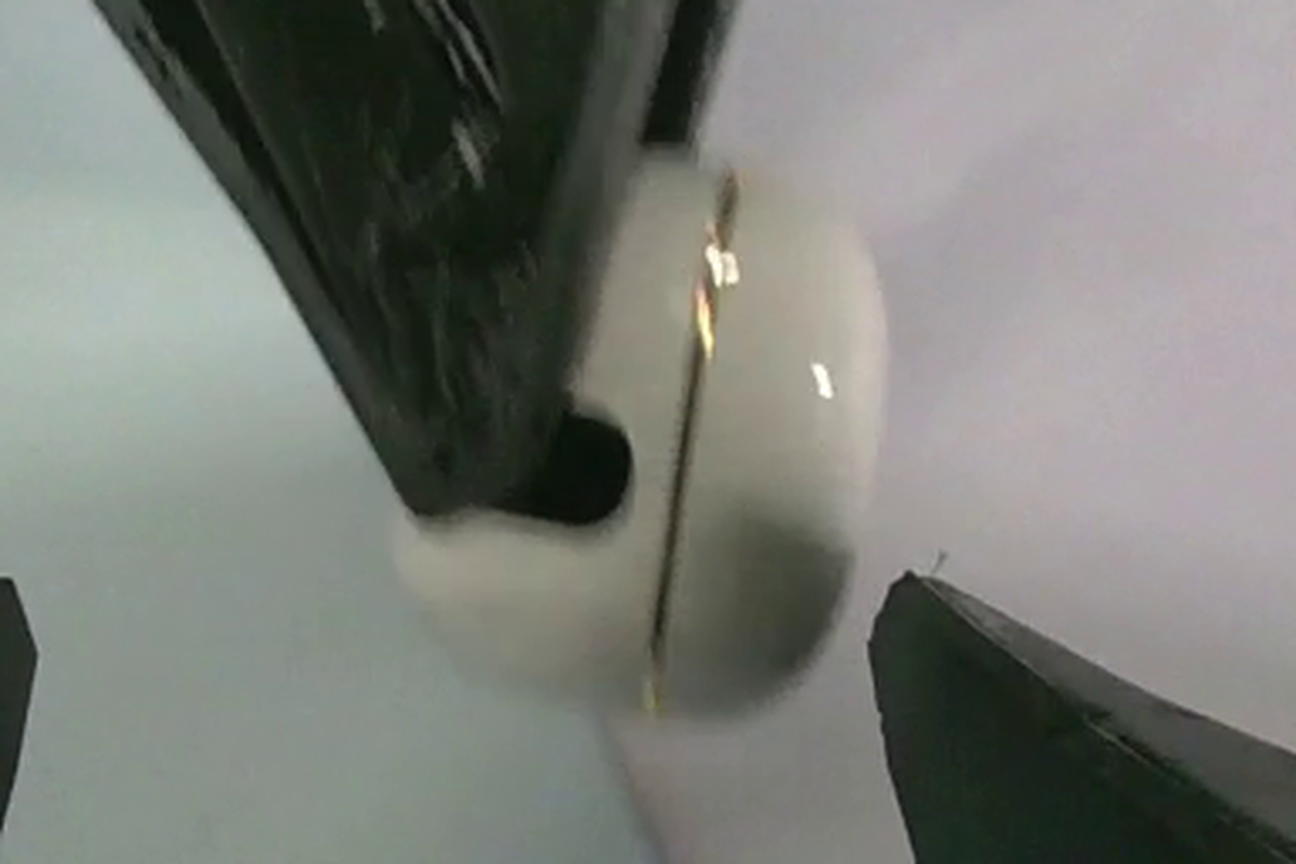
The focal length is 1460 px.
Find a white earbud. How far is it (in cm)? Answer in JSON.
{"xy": [639, 592], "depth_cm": 12.8}
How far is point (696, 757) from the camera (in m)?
0.58
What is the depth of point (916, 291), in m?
0.50
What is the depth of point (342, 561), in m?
0.56
